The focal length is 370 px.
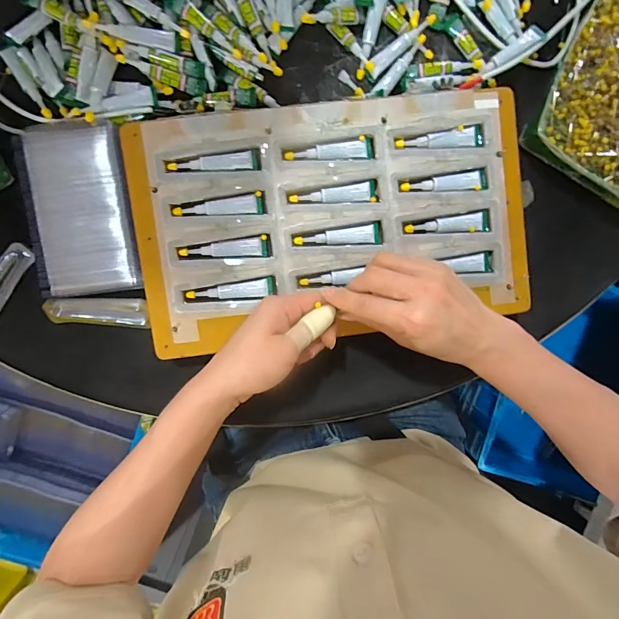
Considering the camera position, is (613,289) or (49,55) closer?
(49,55)

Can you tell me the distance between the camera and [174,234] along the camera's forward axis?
361 mm

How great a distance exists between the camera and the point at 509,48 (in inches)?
15.27

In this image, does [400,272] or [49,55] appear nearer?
[400,272]

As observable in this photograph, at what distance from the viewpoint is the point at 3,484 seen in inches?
23.37

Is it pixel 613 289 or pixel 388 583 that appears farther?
pixel 613 289

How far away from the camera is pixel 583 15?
0.396 metres

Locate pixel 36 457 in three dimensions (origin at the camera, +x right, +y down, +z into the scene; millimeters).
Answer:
(-452, 245, 614)

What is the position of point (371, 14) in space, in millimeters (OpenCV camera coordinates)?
(64, -304, 383)

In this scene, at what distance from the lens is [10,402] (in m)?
0.566

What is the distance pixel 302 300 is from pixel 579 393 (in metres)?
0.233

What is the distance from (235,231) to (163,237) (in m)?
0.069

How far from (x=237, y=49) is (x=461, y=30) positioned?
24.1cm

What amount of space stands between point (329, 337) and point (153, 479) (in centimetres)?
17.0

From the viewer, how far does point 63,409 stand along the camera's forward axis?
1.962 feet

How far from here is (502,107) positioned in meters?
0.375

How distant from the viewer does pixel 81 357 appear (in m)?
0.400

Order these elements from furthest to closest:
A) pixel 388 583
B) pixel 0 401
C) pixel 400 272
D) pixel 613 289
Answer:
pixel 613 289, pixel 0 401, pixel 400 272, pixel 388 583

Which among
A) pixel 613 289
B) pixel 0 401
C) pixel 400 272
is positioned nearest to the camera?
pixel 400 272

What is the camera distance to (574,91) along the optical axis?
16.17 inches

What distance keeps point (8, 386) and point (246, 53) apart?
0.567 m

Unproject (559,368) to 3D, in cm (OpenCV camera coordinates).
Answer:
(19.7, 4.7, 29.4)

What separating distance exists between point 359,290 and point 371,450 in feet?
0.569
